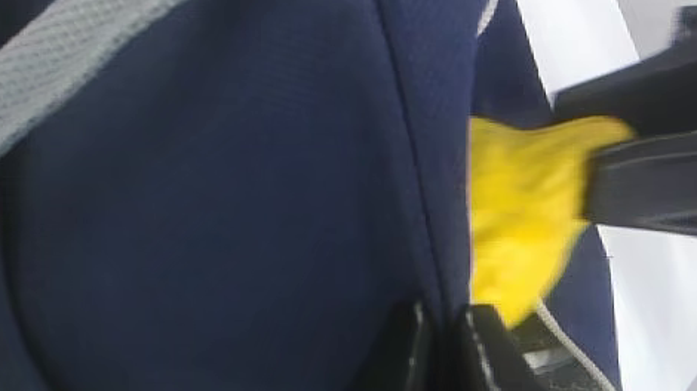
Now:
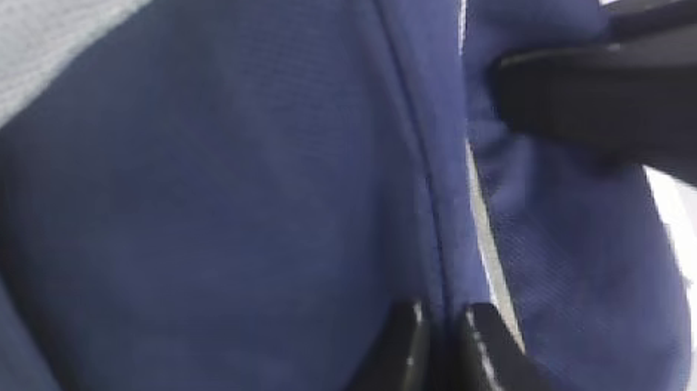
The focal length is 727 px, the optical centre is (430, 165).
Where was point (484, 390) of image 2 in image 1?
on the gripper
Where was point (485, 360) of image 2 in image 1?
on the gripper
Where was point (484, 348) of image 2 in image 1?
on the gripper
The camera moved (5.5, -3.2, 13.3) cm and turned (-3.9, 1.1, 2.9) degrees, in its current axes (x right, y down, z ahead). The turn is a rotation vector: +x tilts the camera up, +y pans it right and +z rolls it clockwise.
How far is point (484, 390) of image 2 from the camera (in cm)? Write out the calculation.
In image 1: it moves with the camera, so can't triangulate
Depth ≈ 8.9 cm
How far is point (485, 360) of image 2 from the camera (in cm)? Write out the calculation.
In image 1: it moves with the camera, so can't triangulate
Depth ≈ 9.5 cm
